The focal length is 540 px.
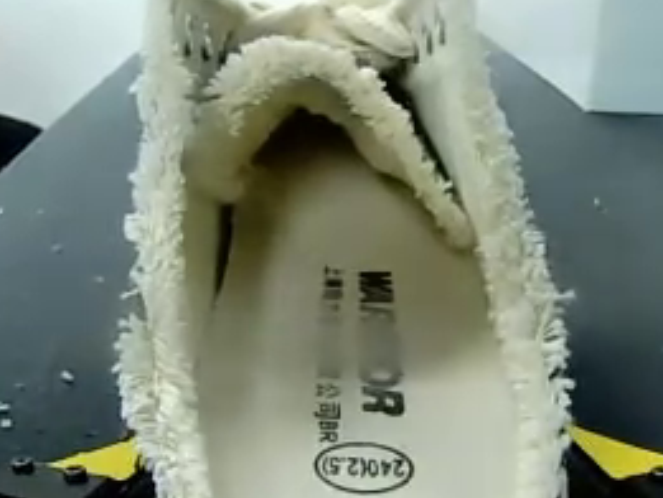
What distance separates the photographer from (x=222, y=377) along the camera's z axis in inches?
3.84

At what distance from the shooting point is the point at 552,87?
359 mm

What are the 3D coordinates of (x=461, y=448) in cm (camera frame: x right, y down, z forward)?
(2.1, 3.3, 8.3)

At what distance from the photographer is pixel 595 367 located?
5.55 inches

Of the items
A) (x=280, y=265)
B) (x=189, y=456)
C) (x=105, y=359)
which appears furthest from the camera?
(x=105, y=359)

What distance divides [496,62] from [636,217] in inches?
9.98

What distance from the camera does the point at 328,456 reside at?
0.087 meters

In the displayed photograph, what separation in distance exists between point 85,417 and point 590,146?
0.904 ft

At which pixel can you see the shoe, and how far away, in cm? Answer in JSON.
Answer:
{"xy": [359, 379], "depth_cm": 10.0}

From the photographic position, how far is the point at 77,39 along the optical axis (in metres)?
1.508

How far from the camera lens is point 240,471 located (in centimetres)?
8.2

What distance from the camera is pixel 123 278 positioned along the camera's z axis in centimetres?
18.6

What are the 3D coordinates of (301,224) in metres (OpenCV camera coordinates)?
(-0.007, -0.006, 0.129)

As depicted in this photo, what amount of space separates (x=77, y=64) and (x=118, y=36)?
0.182m

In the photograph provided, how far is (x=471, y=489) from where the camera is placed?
0.076 m

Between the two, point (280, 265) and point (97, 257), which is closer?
point (280, 265)

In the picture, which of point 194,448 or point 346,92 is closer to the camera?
point 194,448
